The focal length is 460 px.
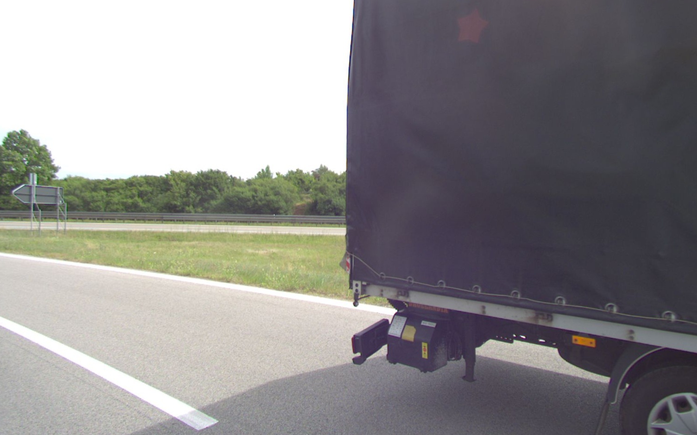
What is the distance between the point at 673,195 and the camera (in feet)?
6.99

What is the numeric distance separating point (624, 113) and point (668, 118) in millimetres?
195

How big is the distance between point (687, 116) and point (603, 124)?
13.4 inches

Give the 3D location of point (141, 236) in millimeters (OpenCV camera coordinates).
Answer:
(-12401, 1113, 27560)

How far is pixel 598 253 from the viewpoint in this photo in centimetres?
233

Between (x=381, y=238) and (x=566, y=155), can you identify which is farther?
(x=381, y=238)

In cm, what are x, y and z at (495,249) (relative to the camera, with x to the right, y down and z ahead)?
(85, 18, 268)

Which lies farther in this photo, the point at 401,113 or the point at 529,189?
the point at 401,113

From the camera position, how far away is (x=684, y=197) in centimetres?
212

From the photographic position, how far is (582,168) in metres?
2.37

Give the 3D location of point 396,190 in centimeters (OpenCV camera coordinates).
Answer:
(32, -18, 309)

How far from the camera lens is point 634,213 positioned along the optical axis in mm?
2234

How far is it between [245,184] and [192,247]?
150 ft

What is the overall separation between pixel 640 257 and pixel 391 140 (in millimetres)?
1621

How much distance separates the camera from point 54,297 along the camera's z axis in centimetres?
786

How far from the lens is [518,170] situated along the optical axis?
2573 millimetres

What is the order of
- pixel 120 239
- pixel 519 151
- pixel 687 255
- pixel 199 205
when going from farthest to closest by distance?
pixel 199 205, pixel 120 239, pixel 519 151, pixel 687 255

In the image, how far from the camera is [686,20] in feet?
6.75

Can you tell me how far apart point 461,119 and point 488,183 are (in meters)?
0.43

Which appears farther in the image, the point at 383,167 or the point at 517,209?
the point at 383,167

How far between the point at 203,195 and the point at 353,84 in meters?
61.4

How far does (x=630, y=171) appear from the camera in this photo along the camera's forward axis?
2241 millimetres

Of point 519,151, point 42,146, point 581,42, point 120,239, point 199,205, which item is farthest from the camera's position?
point 42,146
